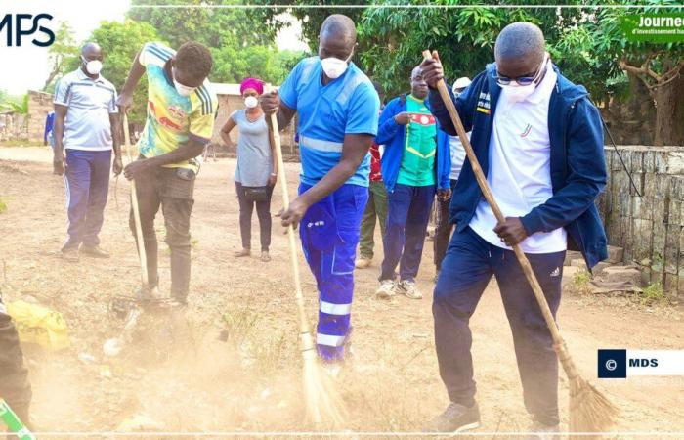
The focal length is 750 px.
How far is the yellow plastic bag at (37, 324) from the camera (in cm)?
397.3
